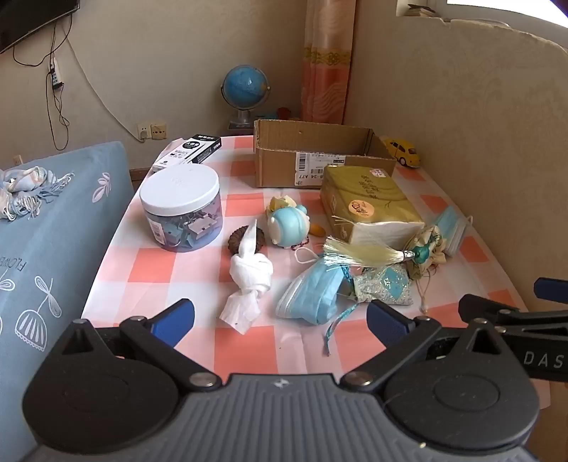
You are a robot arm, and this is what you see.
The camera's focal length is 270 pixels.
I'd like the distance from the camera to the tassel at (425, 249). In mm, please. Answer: 247 mm
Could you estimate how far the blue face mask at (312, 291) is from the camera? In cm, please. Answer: 23.7 cm
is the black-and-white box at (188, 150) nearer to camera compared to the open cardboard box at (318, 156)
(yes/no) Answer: no
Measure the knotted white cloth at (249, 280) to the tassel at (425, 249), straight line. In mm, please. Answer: 183 mm
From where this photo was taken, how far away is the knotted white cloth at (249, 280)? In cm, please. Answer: 24.6 cm
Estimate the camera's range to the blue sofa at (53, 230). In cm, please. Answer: 47.5 cm
